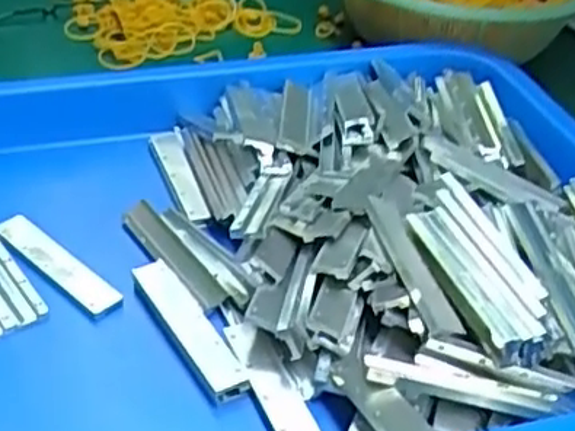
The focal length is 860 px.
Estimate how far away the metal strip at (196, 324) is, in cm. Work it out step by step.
Edge pixels: (146, 264), (238, 396)
Actual size ≈ 7.1 cm
Size in pixels = √((238 - 146)² + (396 - 264)²) = 161 px
Depth = focal length × actual size / size in pixels = 860 × 7.1 / 161 = 37.9 cm
